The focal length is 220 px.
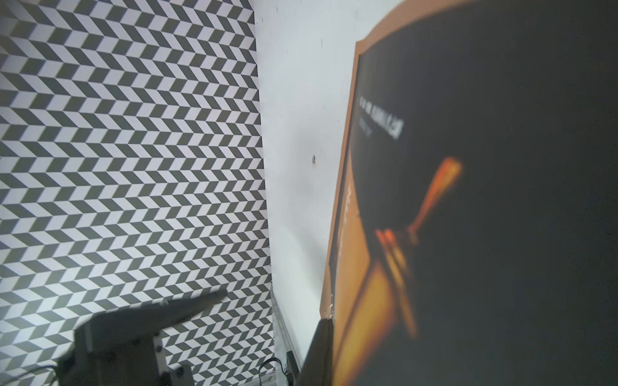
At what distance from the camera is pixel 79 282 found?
428 millimetres

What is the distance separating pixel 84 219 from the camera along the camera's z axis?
410 mm

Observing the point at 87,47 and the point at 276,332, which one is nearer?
the point at 87,47

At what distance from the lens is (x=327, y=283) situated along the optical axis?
0.774ft

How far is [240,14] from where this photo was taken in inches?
17.59

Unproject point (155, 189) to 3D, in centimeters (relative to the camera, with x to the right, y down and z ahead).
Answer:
(-33.4, -1.7, 44.8)

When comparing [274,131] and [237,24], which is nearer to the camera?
[274,131]

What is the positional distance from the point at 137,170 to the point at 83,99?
0.424 feet

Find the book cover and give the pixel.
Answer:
(468, 133)

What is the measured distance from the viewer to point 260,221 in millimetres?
554

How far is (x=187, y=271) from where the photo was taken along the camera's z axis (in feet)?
1.664

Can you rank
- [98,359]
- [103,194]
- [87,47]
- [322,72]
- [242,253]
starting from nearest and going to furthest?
[98,359] < [322,72] < [87,47] < [103,194] < [242,253]

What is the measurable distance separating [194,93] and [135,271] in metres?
0.376

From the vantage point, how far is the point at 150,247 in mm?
466

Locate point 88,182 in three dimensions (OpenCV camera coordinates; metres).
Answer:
(-0.424, -0.027, 0.401)

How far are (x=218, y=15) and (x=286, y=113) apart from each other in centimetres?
30.5

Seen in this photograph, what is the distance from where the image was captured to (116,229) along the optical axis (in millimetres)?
434

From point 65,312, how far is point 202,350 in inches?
11.35
